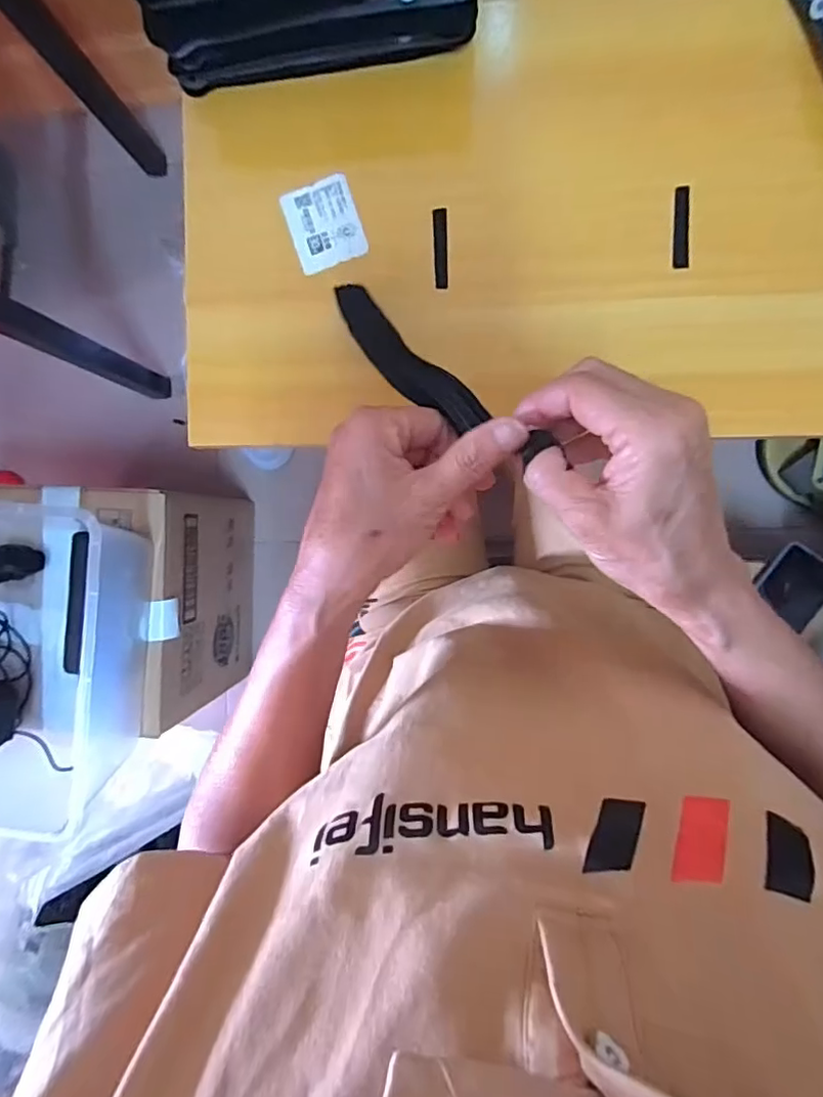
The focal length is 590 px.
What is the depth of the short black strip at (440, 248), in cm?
41.0
